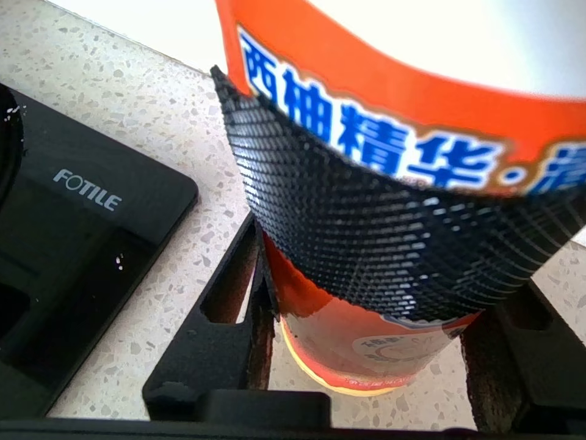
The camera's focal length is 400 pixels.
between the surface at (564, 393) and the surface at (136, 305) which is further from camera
The surface at (136, 305)

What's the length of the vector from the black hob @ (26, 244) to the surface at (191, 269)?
2.5 in

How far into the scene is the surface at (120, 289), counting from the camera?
6.1 in

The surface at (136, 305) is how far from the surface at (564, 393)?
5.5 in

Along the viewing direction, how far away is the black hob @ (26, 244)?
6.4 in

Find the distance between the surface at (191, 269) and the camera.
6.4 in

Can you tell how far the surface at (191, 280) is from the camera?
6.3 in

